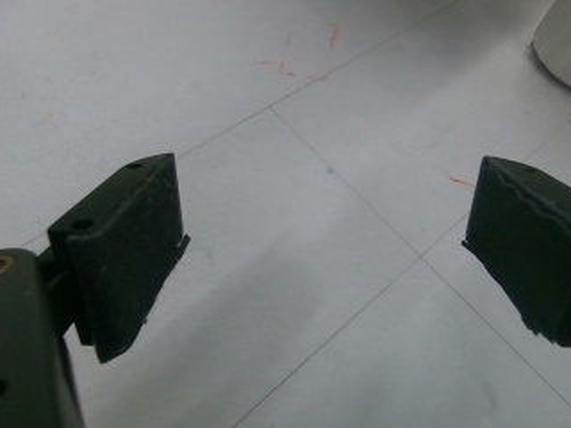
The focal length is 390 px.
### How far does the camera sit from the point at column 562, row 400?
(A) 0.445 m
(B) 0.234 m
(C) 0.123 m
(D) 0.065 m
(C)

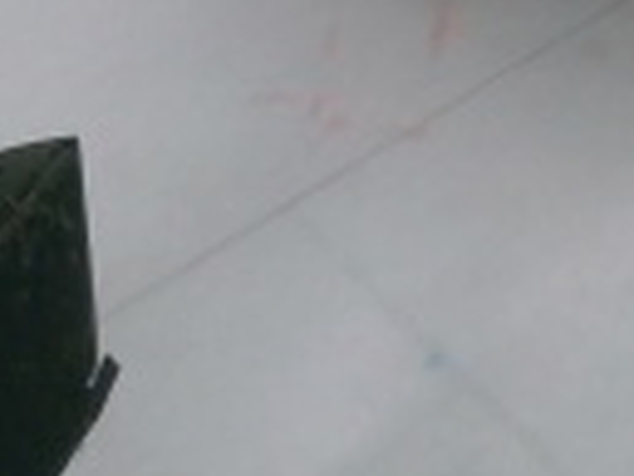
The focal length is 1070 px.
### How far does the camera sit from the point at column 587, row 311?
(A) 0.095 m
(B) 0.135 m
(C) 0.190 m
(C)

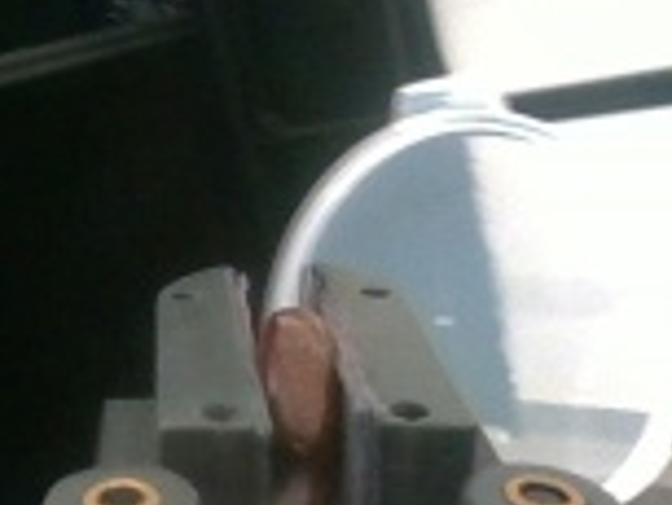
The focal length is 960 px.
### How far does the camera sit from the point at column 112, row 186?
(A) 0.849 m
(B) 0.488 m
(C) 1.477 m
(C)

